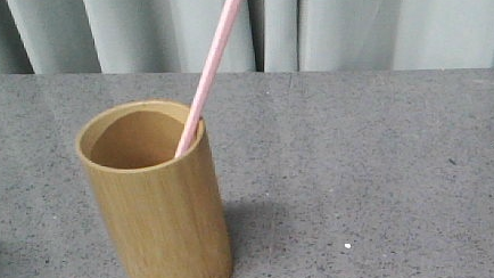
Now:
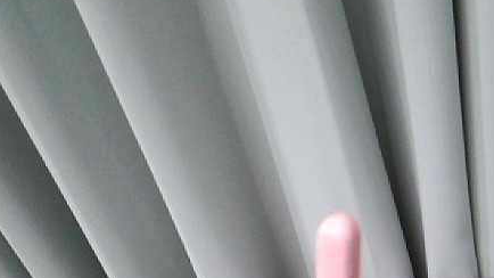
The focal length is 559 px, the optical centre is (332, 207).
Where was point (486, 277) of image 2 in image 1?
[301, 70]
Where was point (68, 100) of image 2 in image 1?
out of view
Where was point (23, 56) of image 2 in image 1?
out of view
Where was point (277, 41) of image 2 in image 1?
out of view
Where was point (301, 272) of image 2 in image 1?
[174, 51]
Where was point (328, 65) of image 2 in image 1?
out of view
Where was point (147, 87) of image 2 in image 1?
out of view
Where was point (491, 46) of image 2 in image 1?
out of view
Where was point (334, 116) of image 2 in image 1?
out of view
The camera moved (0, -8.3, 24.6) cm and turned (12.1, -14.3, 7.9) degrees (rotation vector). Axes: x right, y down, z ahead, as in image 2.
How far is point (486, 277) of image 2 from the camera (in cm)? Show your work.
Match in image 1: (301, 70)
Lens distortion: small
With the camera's turn undone = (301, 70) rotated by (-12.1, 14.3, -7.9) degrees = (431, 186)
Shift in y = 186 − 277 = -91 px
Pixels from centre = 186 − 207 = -21 px
Depth = (focal length × move down − pixels from centre × move ahead) ÷ shift = (559 × (-8.3) − (-21) × 24.6) ÷ (-91) = (-4639.7 − (-516.6)) ÷ (-91) = -4123.1 ÷ (-91) = 45.3 cm
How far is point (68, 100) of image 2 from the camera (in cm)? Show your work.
Match in image 1: out of view, so can't triangulate
Depth by eye ≈ 44.2 cm
